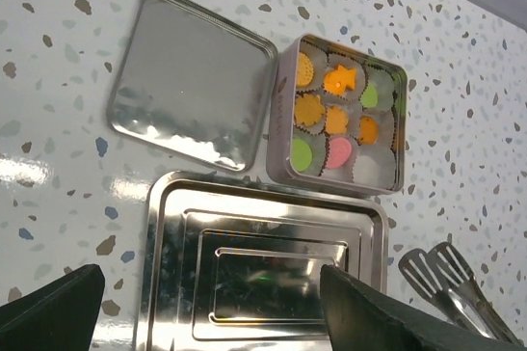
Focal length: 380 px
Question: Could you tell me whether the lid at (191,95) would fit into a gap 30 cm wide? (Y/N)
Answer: Y

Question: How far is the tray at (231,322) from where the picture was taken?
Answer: about 45.3 cm

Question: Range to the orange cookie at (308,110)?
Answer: about 48.5 cm

